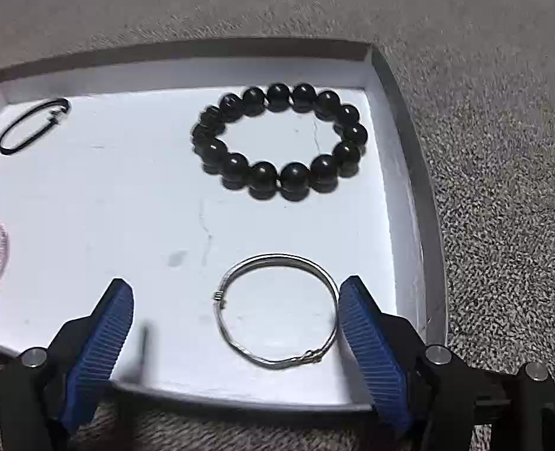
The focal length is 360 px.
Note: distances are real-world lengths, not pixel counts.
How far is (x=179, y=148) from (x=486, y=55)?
0.272 m

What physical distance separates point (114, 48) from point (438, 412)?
251 millimetres

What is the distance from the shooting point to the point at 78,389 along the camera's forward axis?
6.6cm

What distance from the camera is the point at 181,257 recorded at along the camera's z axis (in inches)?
6.09

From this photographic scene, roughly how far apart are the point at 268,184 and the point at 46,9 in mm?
465

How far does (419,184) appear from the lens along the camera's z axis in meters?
0.142

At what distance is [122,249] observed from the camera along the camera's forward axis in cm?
15.7

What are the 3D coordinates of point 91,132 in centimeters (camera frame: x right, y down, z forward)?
(-11.8, -5.8, 20.3)

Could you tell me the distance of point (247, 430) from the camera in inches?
4.47

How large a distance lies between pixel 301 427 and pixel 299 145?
13.7 cm

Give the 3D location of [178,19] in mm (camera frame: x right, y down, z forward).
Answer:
(-90, -195, 294)

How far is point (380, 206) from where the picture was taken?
0.552ft

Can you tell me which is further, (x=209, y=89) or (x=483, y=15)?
(x=483, y=15)

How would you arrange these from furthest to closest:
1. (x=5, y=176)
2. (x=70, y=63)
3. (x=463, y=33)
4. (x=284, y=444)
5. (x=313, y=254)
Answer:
1. (x=463, y=33)
2. (x=70, y=63)
3. (x=5, y=176)
4. (x=313, y=254)
5. (x=284, y=444)

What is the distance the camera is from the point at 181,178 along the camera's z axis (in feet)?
0.591

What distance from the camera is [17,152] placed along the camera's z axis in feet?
0.642

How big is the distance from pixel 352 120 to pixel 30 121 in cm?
22.4

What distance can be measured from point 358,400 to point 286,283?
56 mm

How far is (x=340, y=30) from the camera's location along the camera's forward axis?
0.899 ft

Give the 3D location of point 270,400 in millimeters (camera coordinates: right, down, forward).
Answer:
(-1, 64, 122)

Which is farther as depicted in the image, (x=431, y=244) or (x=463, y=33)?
(x=463, y=33)

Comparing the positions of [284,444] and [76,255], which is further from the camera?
[76,255]

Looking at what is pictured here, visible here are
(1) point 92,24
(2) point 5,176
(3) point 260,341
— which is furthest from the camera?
(1) point 92,24
